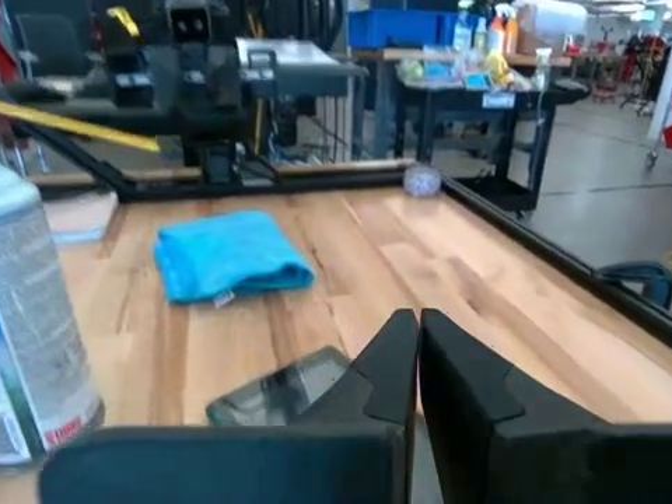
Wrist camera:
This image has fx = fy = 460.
Order the surface at column 499, row 380 and the surface at column 16, row 247 by distance to the camera: which is closest? Tell me briefly.
The surface at column 499, row 380 is closer to the camera.
From this vantage point, how far off is the surface at column 112, row 297, in centimetres? Tell me briefly.
I'd say 45.2 cm.
Estimate depth: the surface at column 196, row 24. (in centimetres) Tell me briefly.
Estimated at 54.2 cm.
For the surface at column 42, row 419 and the surface at column 167, row 177, whose distance to the camera is larger? Tell me briefly.
The surface at column 167, row 177 sits farther back.
